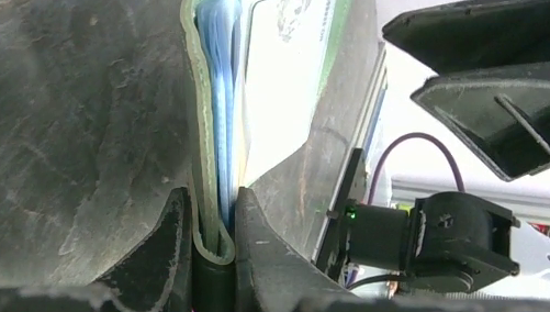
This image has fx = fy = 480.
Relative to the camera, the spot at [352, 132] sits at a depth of 21.3 in.
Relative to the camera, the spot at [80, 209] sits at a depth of 6.0 in.
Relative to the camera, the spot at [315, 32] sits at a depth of 8.1 in.
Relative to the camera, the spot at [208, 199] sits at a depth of 4.4 in.
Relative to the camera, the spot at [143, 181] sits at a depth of 7.3 in.
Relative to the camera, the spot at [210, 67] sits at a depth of 4.2 in.
